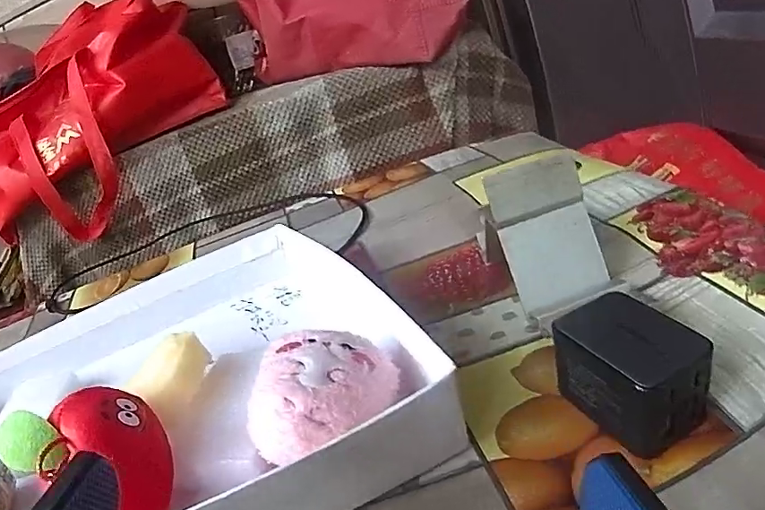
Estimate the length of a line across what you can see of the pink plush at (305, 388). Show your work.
True span ~ 6.5 cm
Opposite edges: (247, 421), (379, 348)
Span in the image = sqrt((379 - 247)**2 + (421 - 348)**2) = 151 px
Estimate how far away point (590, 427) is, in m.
0.211
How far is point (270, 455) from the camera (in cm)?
21.2
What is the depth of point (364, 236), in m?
0.464
